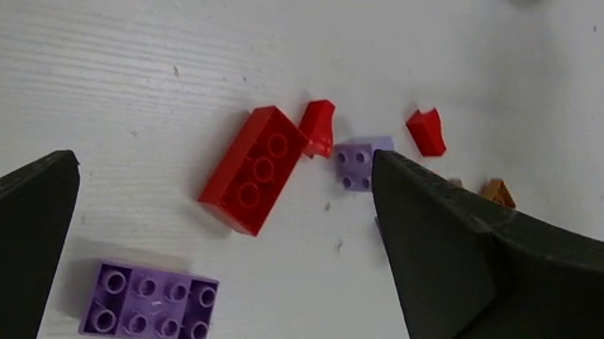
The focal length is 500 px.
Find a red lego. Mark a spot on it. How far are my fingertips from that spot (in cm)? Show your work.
Where the fingertips would meet: pixel (220, 161), depth ~ 14.9 cm
Red lego: pixel (246, 182), depth ~ 25.6 cm
Forward = object depth - fingertip depth = 25.6 - 14.9 = 10.7 cm
Right of the fingertips ~ 0.9 cm
Down from the fingertips ~ 2.3 cm
Distance = sqrt(forward**2 + right**2 + down**2) = sqrt(10.7**2 + 0.9**2 + 2.3**2) = 11.0 cm
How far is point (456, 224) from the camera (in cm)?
9.2
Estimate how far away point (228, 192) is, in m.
0.255
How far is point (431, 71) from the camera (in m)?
0.382
